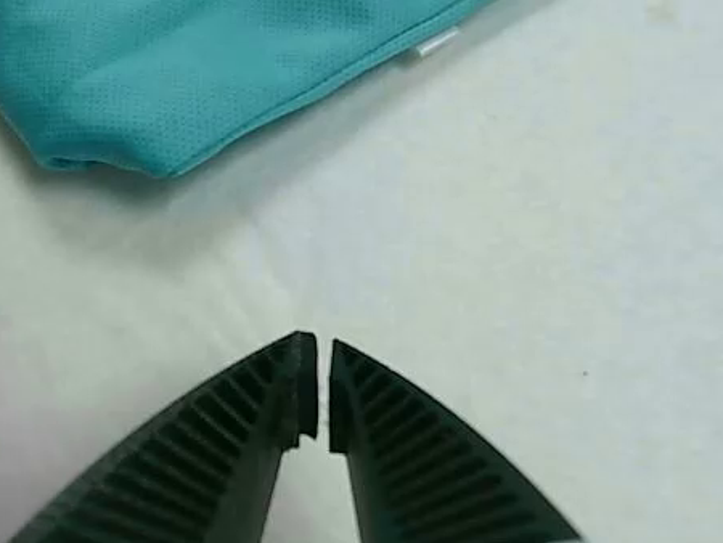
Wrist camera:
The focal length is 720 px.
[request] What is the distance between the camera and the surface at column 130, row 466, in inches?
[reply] 3.8 inches
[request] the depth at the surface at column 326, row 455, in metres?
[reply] 0.160 metres
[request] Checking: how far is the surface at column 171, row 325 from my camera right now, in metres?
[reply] 0.172 metres
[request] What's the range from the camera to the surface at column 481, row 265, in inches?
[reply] 6.6 inches
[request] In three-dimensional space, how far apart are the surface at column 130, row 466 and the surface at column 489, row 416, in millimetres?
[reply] 86 millimetres
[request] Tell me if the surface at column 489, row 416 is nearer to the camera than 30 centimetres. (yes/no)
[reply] Yes
